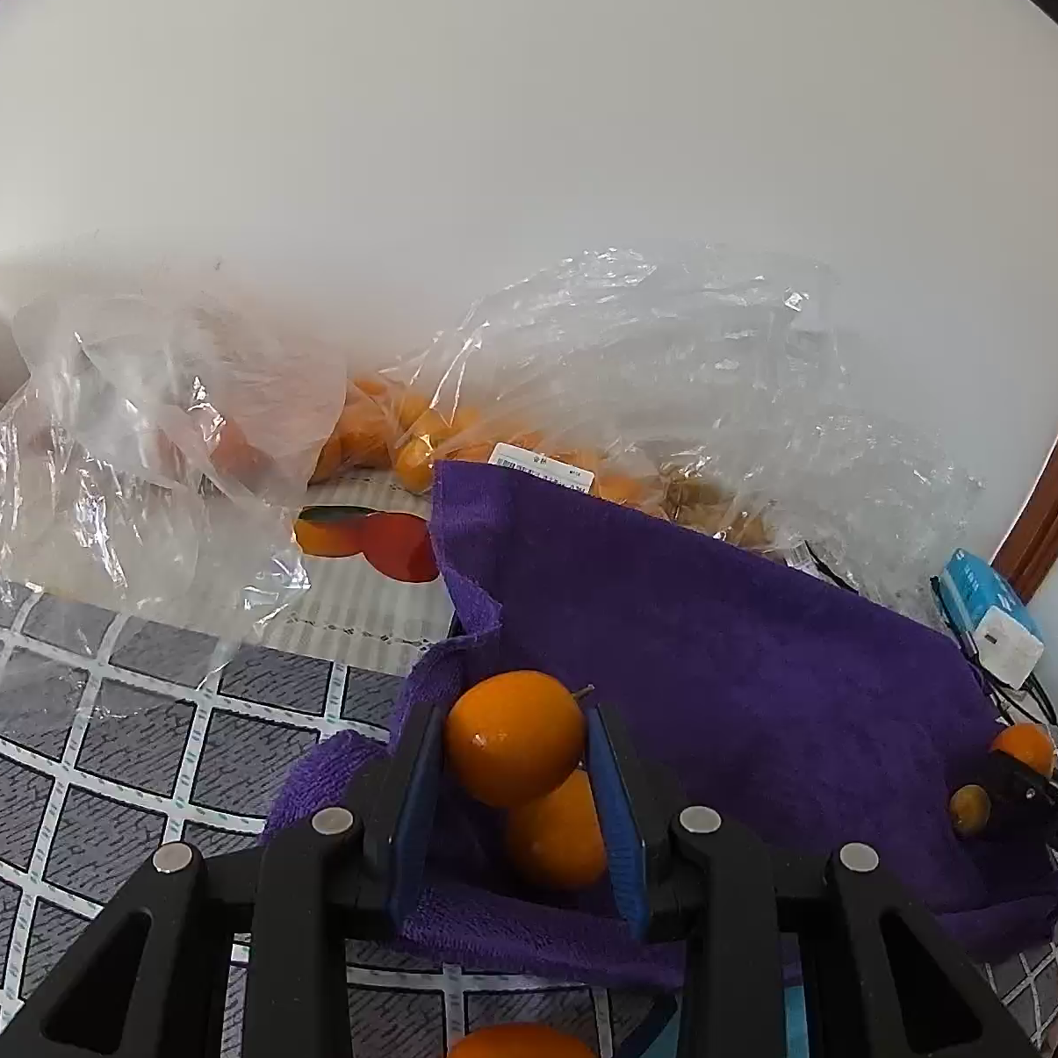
Q: Planning a pinch grasp: is the orange at pixel [514, 733] narrower than the 0.01 m finger gap? Answer yes or no.
A: No
Q: Could you estimate how far the purple towel at pixel [802, 709] is from the camera in metres? Just the number.
A: 0.235
Q: What depth would a depth sensor at the camera report for the orange at pixel [514, 733] in metres? Just the number.
A: 0.103
Q: How distant is the orange at pixel [514, 733] from the purple towel at pixel [802, 709] in metres? Just the number.
A: 0.198
